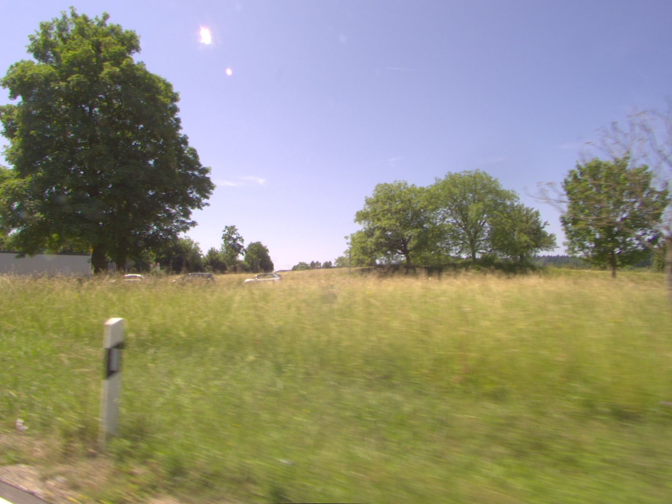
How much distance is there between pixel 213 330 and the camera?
7.03 meters

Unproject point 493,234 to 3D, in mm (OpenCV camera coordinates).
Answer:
(20222, -2092, 54177)

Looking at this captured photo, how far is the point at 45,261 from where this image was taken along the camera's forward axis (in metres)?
47.7

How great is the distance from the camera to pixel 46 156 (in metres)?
19.2

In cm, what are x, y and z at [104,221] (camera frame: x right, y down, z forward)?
(-1135, -144, 1973)

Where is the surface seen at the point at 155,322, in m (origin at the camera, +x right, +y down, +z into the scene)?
(-3.37, 1.26, 7.53)

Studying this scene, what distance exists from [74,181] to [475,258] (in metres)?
51.8

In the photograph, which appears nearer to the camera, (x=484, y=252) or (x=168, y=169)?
(x=168, y=169)

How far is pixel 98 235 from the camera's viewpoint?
707 inches

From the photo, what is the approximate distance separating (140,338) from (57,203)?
14866 mm

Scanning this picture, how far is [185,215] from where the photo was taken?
93.4 feet

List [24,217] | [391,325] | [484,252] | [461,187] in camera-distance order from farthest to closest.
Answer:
[484,252] > [461,187] > [24,217] > [391,325]

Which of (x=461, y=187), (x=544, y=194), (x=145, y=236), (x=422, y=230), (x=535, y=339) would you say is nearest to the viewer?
(x=535, y=339)

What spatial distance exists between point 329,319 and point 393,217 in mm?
47481

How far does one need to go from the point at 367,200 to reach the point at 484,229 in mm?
16751

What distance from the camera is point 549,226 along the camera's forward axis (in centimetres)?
6357

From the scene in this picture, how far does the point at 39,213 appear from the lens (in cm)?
1686

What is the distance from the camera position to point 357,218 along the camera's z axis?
56206 mm

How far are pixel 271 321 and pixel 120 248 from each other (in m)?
18.3

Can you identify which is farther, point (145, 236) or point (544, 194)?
point (145, 236)

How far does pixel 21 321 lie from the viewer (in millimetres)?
8941

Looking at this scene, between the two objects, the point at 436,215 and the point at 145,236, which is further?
the point at 436,215

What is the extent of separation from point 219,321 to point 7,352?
377cm
